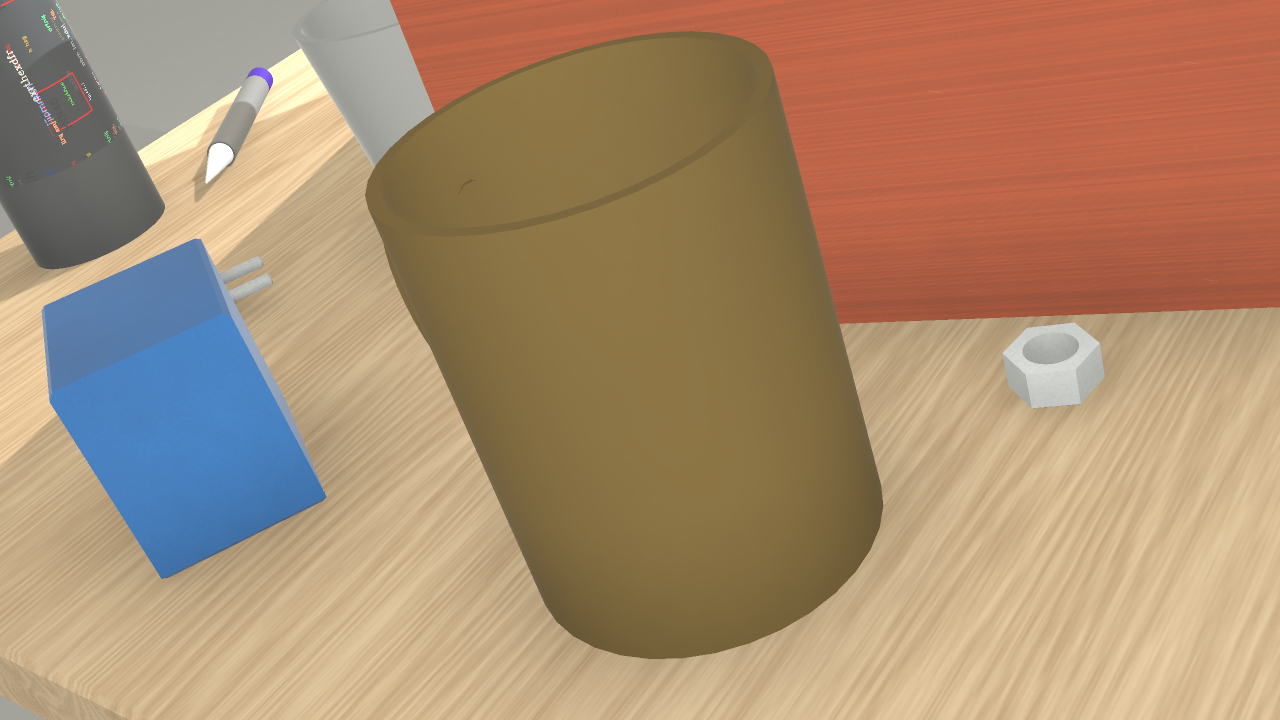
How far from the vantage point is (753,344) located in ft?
0.865

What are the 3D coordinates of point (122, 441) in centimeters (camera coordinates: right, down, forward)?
(-13.1, 2.1, 35.6)

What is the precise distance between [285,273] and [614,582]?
0.279m

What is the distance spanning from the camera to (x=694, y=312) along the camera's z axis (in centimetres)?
25.4

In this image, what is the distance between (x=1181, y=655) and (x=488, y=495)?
0.177m

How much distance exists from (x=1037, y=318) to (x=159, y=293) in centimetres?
23.2

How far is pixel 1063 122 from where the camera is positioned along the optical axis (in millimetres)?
326

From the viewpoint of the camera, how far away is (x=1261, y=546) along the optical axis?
10.80 inches

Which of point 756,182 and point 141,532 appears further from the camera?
point 141,532

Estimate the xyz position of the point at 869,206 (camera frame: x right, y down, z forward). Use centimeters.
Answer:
(5.9, -3.9, 35.9)

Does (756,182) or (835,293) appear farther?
(835,293)

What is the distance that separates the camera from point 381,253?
513 mm

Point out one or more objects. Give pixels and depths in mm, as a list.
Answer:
- marker (238, 121): 660 mm
- block (176, 408): 358 mm

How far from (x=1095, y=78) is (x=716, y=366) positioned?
4.86 inches

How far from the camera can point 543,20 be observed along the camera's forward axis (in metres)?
0.361

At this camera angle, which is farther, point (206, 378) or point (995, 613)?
point (206, 378)

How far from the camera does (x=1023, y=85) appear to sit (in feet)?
1.064

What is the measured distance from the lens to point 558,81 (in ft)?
1.018
